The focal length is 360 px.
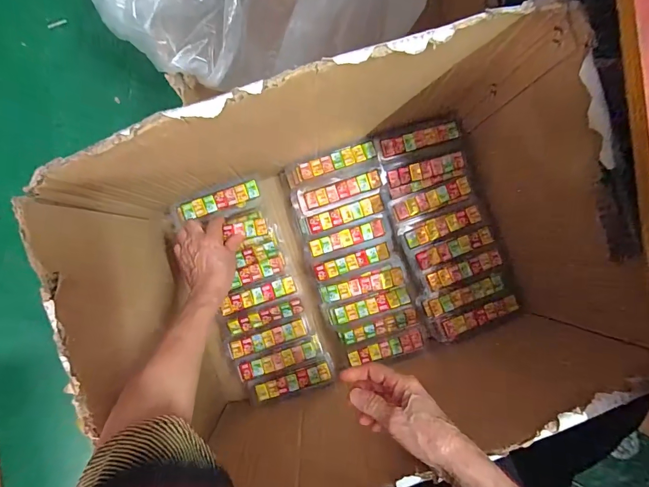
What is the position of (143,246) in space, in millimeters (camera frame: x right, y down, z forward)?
(-260, 6, 516)

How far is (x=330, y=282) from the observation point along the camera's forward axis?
579mm

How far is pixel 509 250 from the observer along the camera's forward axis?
1.850 ft

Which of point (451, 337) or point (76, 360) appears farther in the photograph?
point (451, 337)

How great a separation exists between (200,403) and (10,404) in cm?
81.7

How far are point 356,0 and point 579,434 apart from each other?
0.605 meters

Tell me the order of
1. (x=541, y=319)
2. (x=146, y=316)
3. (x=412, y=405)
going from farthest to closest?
1. (x=541, y=319)
2. (x=146, y=316)
3. (x=412, y=405)

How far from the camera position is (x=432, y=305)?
575 millimetres

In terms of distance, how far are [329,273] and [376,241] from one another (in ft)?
0.296

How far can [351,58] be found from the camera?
326mm

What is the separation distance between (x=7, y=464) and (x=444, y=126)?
1.355 m

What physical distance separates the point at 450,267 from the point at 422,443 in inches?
12.86

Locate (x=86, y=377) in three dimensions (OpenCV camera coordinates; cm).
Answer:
(-22.0, 12.4, 32.4)

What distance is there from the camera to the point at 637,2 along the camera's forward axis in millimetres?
268

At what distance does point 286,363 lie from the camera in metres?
0.565

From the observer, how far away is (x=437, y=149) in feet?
1.890

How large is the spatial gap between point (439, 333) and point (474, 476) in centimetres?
30.2

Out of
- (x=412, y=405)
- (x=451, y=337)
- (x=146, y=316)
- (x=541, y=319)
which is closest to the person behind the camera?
(x=412, y=405)

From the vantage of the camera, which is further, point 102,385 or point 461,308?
point 461,308

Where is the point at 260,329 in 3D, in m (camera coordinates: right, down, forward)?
(-0.101, 0.136, 0.564)

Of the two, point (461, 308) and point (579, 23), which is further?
point (461, 308)

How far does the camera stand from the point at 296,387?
56.2cm

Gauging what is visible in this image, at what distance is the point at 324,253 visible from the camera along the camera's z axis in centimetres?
58.8
